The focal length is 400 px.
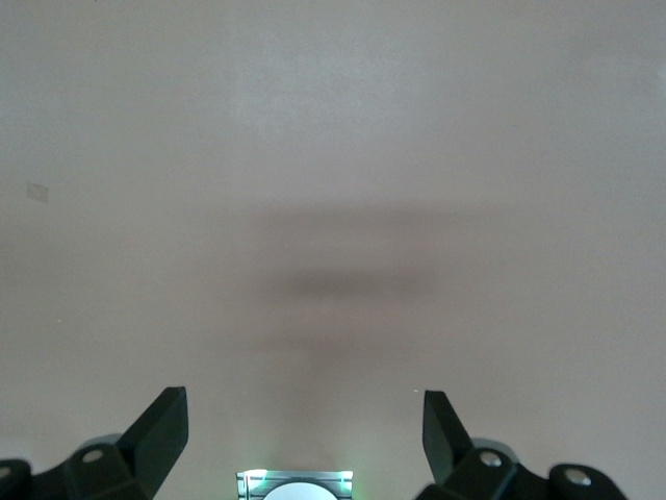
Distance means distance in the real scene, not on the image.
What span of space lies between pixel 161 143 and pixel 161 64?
0.098 metres

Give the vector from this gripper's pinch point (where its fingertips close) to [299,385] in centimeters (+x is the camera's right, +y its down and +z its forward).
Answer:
(-4.7, 15.3, 47.4)

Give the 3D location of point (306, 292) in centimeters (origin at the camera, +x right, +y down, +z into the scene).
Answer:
(-4.3, 6.0, 59.4)

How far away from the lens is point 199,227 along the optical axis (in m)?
0.567

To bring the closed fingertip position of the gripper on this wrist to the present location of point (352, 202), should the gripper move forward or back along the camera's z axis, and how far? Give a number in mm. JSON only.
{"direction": "forward", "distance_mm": 394}

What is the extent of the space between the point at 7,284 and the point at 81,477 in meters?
0.649

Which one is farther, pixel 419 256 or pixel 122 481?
pixel 419 256

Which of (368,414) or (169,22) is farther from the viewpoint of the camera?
(368,414)

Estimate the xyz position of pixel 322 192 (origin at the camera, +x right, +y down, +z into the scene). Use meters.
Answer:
(-0.019, -0.081, 0.553)

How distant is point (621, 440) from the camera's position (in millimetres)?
668

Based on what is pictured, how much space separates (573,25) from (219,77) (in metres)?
0.450

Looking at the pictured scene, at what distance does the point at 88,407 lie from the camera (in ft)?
2.132

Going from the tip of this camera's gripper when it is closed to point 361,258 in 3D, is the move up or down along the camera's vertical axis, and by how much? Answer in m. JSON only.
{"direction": "up", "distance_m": 0.049}

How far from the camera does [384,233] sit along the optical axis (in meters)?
0.570

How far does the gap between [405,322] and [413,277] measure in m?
0.072

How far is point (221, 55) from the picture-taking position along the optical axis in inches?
19.89

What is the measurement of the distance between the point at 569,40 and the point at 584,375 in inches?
19.35

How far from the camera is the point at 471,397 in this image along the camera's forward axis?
64.4 centimetres

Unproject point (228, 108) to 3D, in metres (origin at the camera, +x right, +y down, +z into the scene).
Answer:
(-0.140, -0.186, 0.523)

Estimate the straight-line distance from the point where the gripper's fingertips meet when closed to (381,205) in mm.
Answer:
421

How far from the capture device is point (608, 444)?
0.670 m

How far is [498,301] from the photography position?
1.964ft

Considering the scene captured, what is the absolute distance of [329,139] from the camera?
0.534m

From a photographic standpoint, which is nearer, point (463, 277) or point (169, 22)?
point (169, 22)

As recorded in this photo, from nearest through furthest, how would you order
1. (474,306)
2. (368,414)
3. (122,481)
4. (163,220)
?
(122,481) < (163,220) < (474,306) < (368,414)

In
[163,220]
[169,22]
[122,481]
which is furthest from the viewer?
[163,220]

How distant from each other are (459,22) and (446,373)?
496 mm
